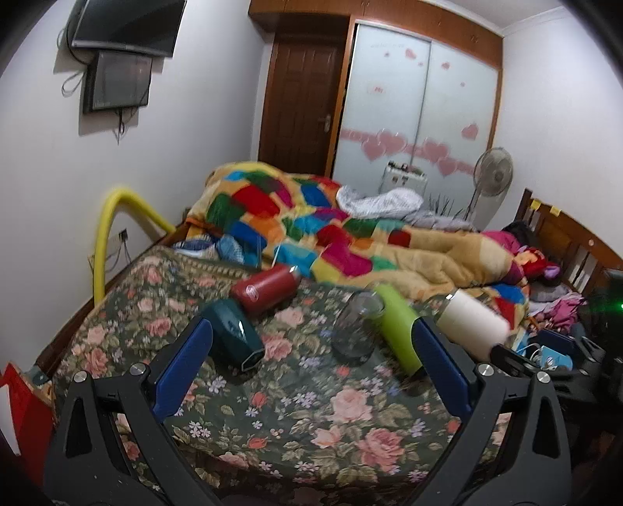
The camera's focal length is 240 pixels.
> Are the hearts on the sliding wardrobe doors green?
No, they're pink.
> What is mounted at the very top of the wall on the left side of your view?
It is a flat black screen that looks like a television.
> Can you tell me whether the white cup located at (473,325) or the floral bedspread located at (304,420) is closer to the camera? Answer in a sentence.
For the white cup located at (473,325) versus the floral bedspread located at (304,420), closer to the camera is the floral bedspread.
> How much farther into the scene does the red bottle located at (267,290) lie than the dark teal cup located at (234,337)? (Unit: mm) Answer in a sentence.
The front-to-back separation from the dark teal cup located at (234,337) back to the red bottle located at (267,290) is 99 millimeters.
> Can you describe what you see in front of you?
I see a bedroom with a flower-patterned bed holding several bottle-like or cup-like containers and a rumpled multicoloured blanket, with my gripper's blue-padded fingers in the foreground and a wardrobe and door behind.
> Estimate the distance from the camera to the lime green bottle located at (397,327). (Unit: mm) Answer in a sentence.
From the lens, the lime green bottle located at (397,327) is about 333 millimeters away.
